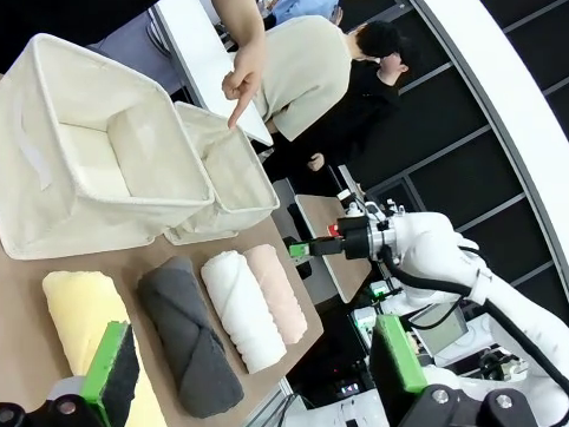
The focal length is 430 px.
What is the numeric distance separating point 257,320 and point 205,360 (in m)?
0.194

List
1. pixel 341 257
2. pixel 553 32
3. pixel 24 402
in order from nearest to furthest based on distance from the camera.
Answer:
1. pixel 24 402
2. pixel 341 257
3. pixel 553 32

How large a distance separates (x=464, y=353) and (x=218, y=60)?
372.4 cm

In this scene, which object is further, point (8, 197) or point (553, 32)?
point (553, 32)

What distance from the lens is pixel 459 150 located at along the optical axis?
4190 mm

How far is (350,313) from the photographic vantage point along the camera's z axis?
203.4cm

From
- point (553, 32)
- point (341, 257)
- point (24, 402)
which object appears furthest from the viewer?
point (553, 32)

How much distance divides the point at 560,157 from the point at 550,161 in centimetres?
11.4

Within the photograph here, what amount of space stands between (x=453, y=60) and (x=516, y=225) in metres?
1.823

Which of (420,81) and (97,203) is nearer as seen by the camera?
(97,203)

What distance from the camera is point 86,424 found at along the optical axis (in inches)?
3.37

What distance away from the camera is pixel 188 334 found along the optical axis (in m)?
0.515

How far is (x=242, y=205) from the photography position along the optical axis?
0.925 meters

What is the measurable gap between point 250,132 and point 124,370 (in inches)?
56.40

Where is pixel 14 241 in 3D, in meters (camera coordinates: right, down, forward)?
(-0.282, 0.030, 0.388)

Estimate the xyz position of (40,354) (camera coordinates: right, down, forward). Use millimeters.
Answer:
(-242, 144, 366)

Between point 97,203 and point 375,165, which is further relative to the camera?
point 375,165

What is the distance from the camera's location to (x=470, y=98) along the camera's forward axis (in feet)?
13.344

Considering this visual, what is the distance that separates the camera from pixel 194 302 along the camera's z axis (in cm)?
53.6

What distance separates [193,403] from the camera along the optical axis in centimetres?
50.0

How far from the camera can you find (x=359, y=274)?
8.236ft

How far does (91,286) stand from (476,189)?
4.398 m

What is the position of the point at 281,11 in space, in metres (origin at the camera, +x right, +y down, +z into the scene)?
(-0.001, -1.023, 2.010)
